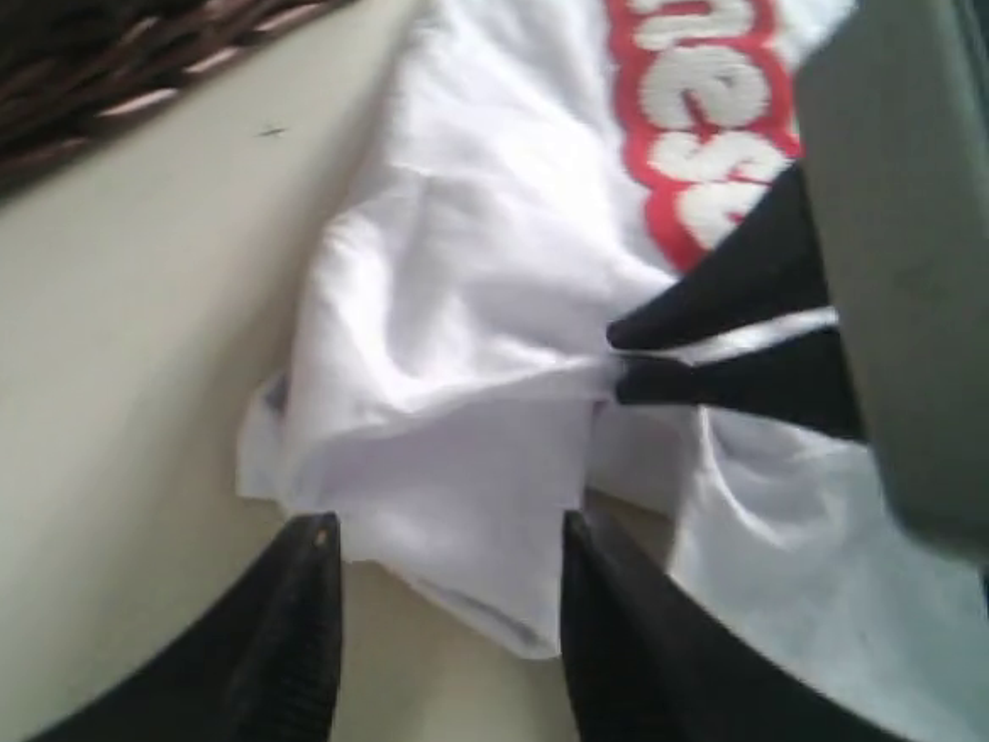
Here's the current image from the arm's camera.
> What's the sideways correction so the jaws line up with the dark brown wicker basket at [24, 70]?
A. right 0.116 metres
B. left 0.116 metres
B. left 0.116 metres
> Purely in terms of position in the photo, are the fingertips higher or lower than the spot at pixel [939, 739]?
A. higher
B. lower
A. higher
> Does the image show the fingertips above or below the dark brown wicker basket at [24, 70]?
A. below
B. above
A. below
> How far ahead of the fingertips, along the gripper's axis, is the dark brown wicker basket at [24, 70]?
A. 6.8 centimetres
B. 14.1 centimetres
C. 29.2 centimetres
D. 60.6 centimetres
B. 14.1 centimetres
